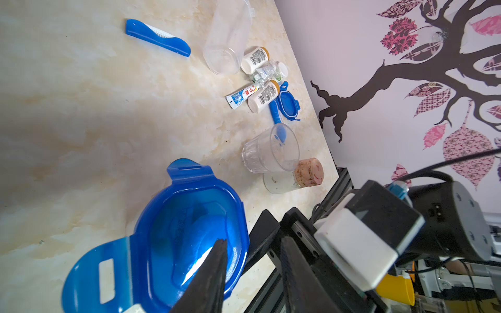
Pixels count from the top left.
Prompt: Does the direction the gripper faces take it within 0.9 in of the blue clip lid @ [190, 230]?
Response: no

